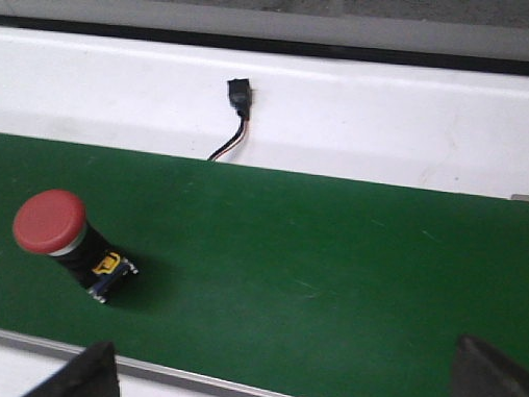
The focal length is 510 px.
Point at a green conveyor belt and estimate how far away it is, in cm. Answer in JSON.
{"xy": [320, 289], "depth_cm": 31.1}
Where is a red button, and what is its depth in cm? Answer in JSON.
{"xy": [49, 223], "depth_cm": 26.0}
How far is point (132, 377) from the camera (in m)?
0.371
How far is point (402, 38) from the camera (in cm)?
45.9
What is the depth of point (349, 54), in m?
0.488
